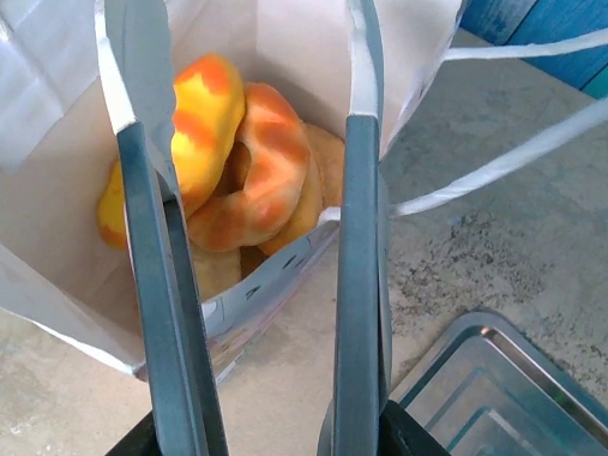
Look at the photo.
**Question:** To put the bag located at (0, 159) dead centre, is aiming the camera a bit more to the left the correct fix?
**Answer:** Yes

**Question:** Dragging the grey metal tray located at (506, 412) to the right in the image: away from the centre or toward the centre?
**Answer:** Away from the centre

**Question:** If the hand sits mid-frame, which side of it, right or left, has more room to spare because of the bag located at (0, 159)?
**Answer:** Right

